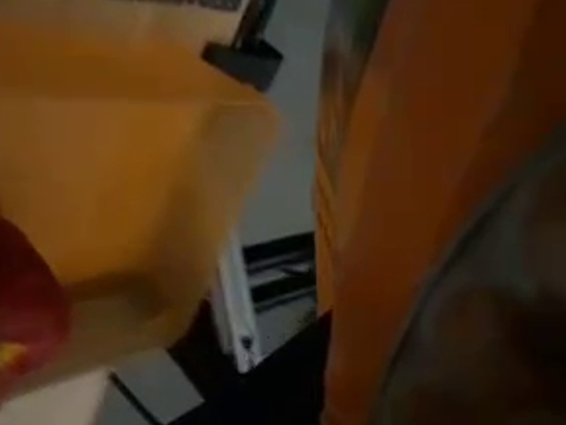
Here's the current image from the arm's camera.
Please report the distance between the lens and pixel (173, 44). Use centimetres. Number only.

36.6

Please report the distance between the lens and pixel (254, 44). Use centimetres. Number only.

40.2

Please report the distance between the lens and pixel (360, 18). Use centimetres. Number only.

6.5

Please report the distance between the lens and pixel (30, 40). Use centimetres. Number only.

30.4

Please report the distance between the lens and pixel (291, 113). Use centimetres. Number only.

47.0

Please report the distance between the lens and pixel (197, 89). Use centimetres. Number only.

32.5

